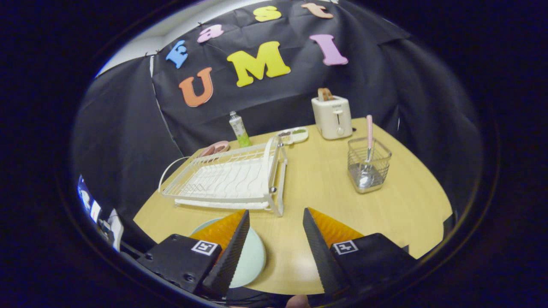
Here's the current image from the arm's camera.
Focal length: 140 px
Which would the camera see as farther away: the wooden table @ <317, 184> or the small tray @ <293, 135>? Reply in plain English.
Depth comparison of the wooden table @ <317, 184> and the small tray @ <293, 135>: the farther is the small tray.
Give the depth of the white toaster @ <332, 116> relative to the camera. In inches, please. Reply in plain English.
The distance between the lens and the white toaster @ <332, 116> is 17.8 inches.
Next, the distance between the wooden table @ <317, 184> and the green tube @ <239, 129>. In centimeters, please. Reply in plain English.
Measured in 3D, the distance from the wooden table @ <317, 184> to the green tube @ <239, 129> is 46.3 centimeters.
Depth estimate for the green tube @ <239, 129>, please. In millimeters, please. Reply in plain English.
The distance from the camera to the green tube @ <239, 129> is 617 millimeters.
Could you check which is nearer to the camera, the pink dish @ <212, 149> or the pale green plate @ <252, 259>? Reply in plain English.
Comparing the pink dish @ <212, 149> and the pale green plate @ <252, 259>, the smaller distance from the camera belongs to the pale green plate.
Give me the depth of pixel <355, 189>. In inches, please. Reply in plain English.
The camera is separated from pixel <355, 189> by 10.6 inches.
